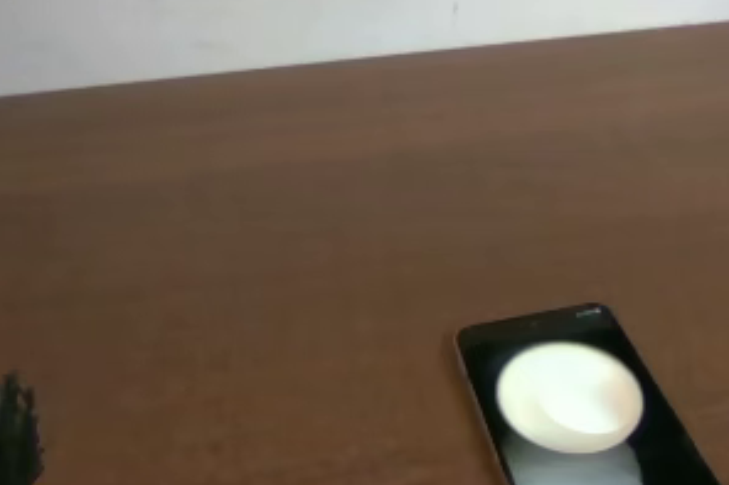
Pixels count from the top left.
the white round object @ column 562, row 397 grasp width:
55 millimetres
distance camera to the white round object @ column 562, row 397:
309 millimetres
